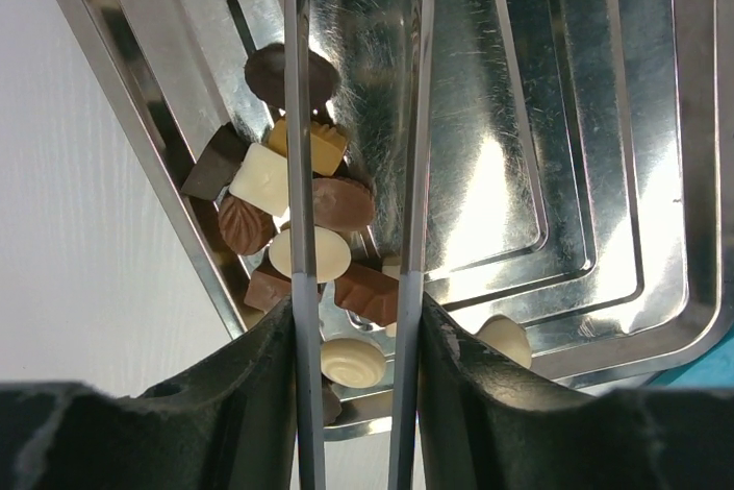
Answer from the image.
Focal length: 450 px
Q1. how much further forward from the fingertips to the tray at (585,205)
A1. Roughly 0.071 m

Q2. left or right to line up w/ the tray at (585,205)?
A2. Right

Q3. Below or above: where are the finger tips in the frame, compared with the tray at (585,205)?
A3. Below

